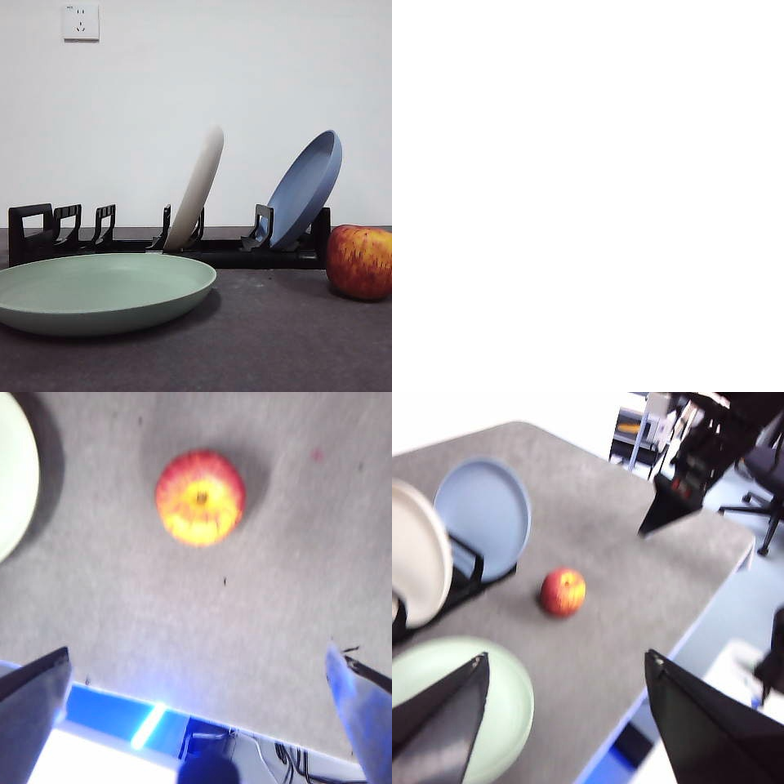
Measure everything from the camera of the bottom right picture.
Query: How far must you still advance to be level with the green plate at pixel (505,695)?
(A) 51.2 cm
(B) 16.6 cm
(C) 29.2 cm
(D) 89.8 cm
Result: C
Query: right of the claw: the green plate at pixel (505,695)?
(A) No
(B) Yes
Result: A
